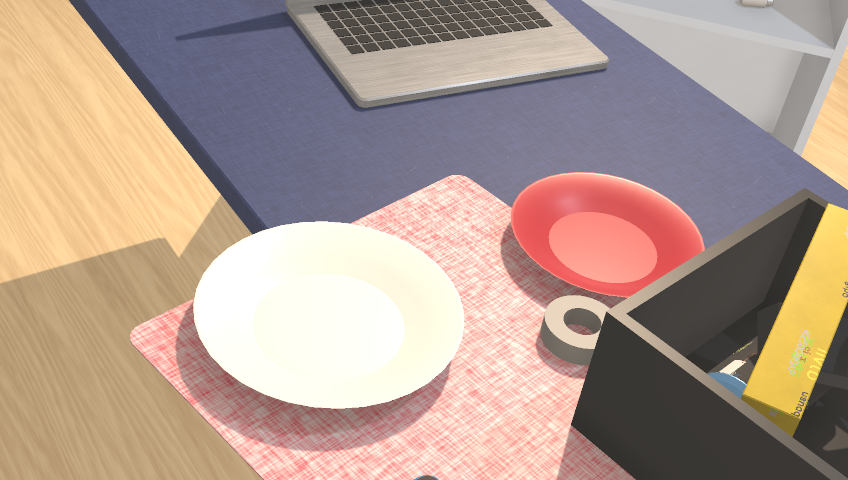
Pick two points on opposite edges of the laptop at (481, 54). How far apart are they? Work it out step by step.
Real span: about 33.3 cm
Opposite edges: (319, 54), (604, 54)
Span in pixels = 604 - 319 = 285 px
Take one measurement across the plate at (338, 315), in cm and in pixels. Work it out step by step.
Real span: about 21.3 cm
Opposite edges: (193, 304), (463, 325)
Span in pixels = sqrt((463 - 193)^2 + (325 - 304)^2) = 271 px
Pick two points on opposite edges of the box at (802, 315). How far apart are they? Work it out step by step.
Real span: about 3.8 cm
Opposite edges: (782, 306), (835, 330)
Span in pixels = sqrt((835 - 782)^2 + (330 - 306)^2) = 58 px
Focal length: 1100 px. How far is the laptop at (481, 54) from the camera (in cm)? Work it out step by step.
Distance = focal length * real span / span in pixels = 1100 * 33.3 / 285 = 128.5 cm
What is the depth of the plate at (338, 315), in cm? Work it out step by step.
Distance = focal length * real span / span in pixels = 1100 * 21.3 / 271 = 86.5 cm
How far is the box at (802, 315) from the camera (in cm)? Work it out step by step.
Distance = focal length * real span / span in pixels = 1100 * 3.8 / 58 = 72.1 cm
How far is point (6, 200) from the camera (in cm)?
220.1
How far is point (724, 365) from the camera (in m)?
0.827
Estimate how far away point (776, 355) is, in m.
0.751
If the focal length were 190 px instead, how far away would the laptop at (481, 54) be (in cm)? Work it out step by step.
Distance = focal length * real span / span in pixels = 190 * 33.3 / 285 = 22.2 cm
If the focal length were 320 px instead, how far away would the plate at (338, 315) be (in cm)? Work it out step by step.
Distance = focal length * real span / span in pixels = 320 * 21.3 / 271 = 25.2 cm
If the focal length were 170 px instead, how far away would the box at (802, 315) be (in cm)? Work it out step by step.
Distance = focal length * real span / span in pixels = 170 * 3.8 / 58 = 11.1 cm
